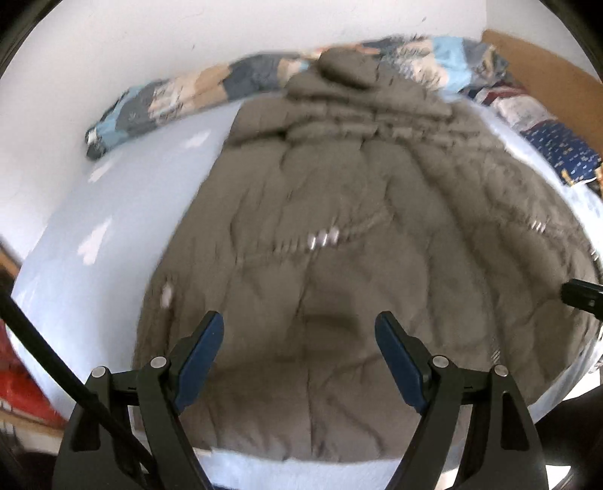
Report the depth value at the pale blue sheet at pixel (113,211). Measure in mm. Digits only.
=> 327
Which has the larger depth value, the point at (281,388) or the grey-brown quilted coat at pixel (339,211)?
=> grey-brown quilted coat at pixel (339,211)
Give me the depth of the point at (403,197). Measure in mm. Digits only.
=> 199
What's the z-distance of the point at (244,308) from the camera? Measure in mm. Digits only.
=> 158
